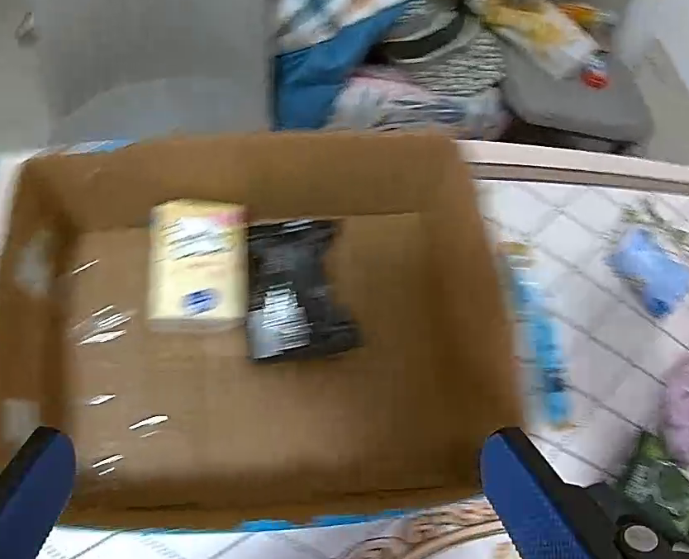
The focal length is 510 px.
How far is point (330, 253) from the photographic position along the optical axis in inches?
16.60

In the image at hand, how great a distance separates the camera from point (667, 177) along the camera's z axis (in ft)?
1.802

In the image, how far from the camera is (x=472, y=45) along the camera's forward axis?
0.947m

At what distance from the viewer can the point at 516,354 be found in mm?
304

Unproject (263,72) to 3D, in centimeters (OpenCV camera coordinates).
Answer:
(-12.6, -34.3, 78.1)

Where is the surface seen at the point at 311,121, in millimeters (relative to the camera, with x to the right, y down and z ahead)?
(-61, -308, 958)

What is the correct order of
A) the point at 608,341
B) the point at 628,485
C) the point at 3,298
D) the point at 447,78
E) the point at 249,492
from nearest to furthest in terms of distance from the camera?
the point at 3,298 → the point at 249,492 → the point at 628,485 → the point at 608,341 → the point at 447,78

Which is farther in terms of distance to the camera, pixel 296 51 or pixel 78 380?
pixel 296 51

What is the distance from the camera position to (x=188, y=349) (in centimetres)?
37.4

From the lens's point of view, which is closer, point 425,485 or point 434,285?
point 425,485

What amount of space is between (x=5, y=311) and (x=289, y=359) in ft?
0.680

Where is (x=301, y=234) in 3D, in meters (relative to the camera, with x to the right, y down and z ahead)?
(-0.033, -0.035, 0.401)

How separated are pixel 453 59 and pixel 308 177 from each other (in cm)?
72.6

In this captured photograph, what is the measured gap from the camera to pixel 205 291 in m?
0.349

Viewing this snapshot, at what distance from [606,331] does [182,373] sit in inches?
15.50

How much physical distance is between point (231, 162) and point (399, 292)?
0.172m

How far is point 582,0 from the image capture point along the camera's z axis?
1.002m

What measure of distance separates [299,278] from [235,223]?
0.212 feet

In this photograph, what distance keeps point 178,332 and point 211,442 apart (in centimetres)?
8.9

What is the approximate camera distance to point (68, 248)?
1.261 feet

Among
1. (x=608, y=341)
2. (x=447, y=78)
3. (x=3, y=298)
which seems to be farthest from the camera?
(x=447, y=78)

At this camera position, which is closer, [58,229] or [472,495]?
[472,495]

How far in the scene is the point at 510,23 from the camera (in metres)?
0.942
